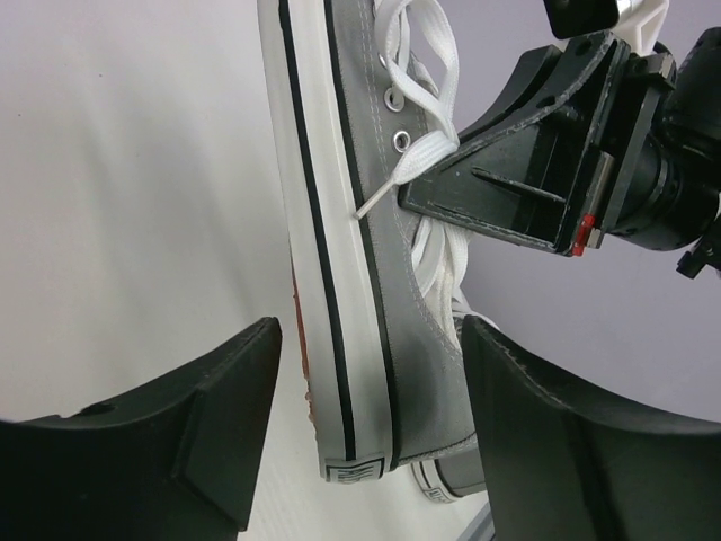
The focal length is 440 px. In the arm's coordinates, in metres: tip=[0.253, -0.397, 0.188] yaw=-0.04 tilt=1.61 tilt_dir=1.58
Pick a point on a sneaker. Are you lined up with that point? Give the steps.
Sneaker: at (362, 115)
Where the gripper would land if lowered straight down: (369, 327)
Error right in the picture ≈ -0.036 m
Error up in the picture ≈ 0.054 m
Picture right, in the arm's axes = (cos(yaw), sin(yaw)) = (cos(-0.04), sin(-0.04)) = (0.999, -0.040)
Picture up, in the arm's axes = (-sin(yaw), cos(yaw)) = (0.040, 0.999)
Move = error right · picture right + error up · picture up = -0.036 · (0.999, -0.040) + 0.054 · (0.040, 0.999) = (-0.034, 0.055) m
Target = tip + move = (0.253, -0.397) + (-0.034, 0.055) = (0.219, -0.342) m
Length of the move = √((-0.034)² + 0.055²) = 0.065 m
Lined up (within 0.02 m)? 0.065 ≥ 0.02, so no
